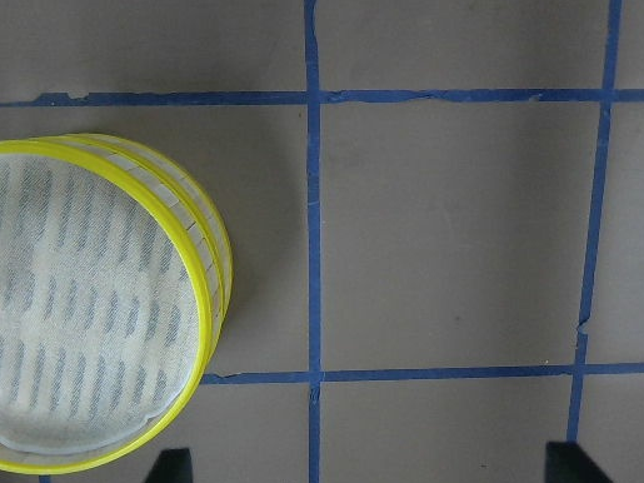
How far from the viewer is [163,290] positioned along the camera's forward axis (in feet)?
1.298

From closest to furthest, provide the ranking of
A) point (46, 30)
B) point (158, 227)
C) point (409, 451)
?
1. point (158, 227)
2. point (46, 30)
3. point (409, 451)

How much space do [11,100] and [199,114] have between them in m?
0.143

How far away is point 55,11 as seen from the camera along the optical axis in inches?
17.16

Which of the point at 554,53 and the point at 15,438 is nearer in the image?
the point at 15,438

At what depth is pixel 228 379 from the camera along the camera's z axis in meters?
0.504

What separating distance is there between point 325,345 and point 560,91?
283 millimetres

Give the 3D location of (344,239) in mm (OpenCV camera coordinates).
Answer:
(19, -2, 483)

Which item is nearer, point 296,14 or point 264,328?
point 296,14

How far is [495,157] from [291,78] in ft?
0.576

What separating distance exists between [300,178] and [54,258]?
191mm

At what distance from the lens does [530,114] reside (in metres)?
0.467

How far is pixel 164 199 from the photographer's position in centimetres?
37.1

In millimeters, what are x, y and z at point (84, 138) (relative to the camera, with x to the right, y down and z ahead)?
(-165, -72, 405)

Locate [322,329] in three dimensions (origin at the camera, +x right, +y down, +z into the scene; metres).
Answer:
(0.000, 0.076, 0.499)

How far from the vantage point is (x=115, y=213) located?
1.261 feet

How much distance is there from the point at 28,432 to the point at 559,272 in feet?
1.417

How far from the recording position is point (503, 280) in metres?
0.496

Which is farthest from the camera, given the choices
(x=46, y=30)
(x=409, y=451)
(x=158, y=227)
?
(x=409, y=451)

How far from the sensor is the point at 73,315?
0.397 meters

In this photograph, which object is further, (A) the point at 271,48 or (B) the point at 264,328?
(B) the point at 264,328

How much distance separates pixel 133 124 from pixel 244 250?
132 mm

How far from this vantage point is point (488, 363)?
1.680ft
